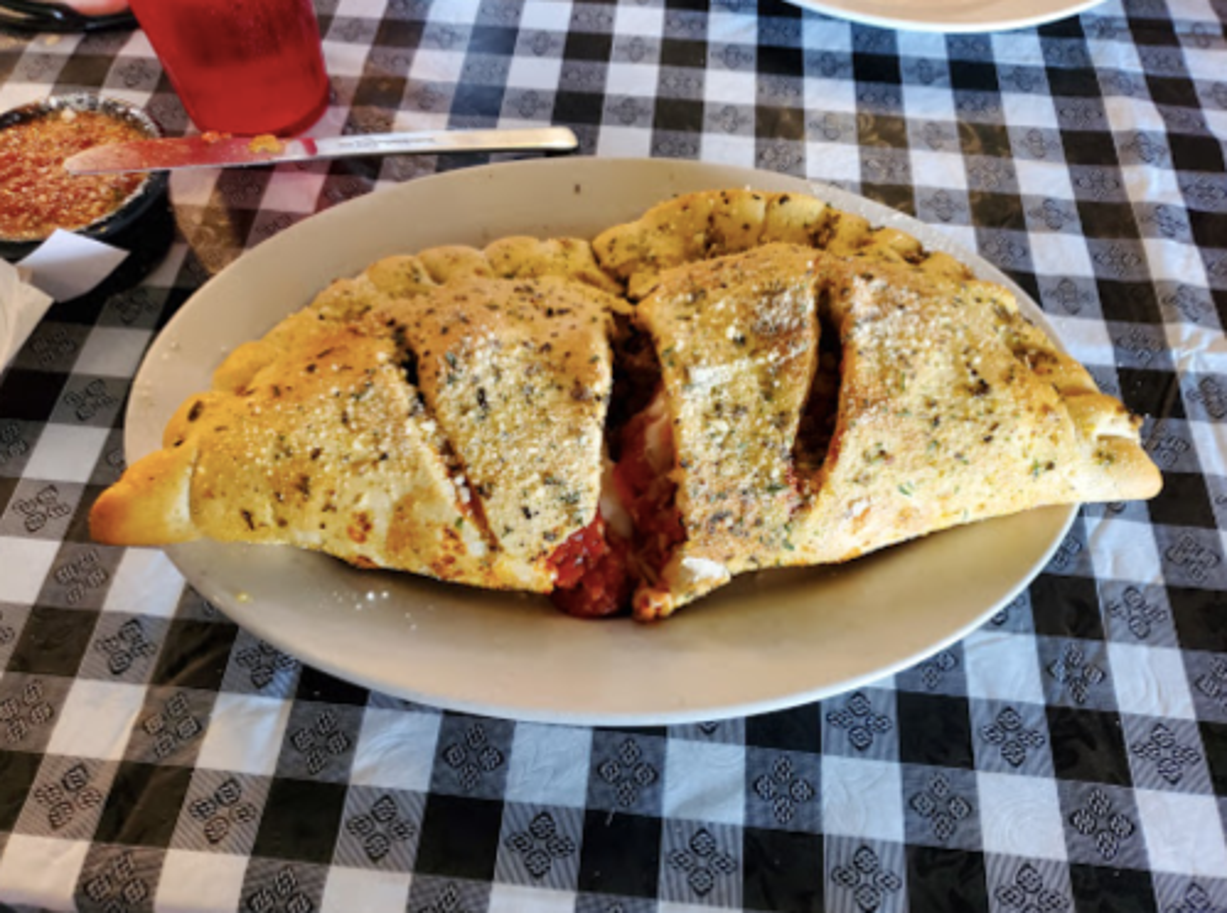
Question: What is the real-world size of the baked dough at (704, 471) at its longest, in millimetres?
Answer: 313

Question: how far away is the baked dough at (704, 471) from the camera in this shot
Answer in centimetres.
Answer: 39.4

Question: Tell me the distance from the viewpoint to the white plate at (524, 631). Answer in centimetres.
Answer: 39.6

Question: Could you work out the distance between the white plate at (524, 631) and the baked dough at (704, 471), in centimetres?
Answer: 7.3

